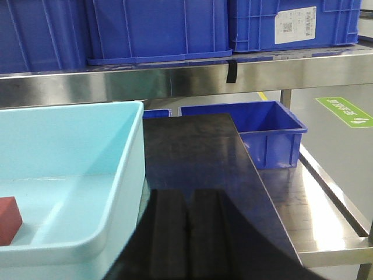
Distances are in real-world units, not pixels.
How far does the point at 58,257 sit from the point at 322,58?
1.732ft

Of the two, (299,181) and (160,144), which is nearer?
(160,144)

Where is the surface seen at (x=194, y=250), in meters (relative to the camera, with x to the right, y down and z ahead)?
(0.002, 0.033, 0.079)

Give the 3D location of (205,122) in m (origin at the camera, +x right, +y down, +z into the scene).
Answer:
(0.037, -0.016, 0.555)

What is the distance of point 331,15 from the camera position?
0.692 metres

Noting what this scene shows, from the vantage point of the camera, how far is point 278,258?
73mm

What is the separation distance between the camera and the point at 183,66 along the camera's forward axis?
1.743ft

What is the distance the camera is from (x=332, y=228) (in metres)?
0.819

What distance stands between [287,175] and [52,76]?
2.832ft

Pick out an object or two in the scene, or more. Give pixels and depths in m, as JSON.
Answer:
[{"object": "tub", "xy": [138, 176], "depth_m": 0.320}, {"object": "worktop", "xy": [198, 152], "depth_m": 0.452}]

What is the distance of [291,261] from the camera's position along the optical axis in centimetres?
7.3

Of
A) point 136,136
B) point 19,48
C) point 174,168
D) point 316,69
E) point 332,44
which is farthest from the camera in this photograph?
point 332,44

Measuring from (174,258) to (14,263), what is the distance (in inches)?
5.38

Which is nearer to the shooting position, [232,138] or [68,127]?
[68,127]

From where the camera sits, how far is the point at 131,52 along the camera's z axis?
2.296ft

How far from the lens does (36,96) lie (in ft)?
1.795

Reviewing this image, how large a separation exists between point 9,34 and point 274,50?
0.590 metres

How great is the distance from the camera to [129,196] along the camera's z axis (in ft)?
0.845
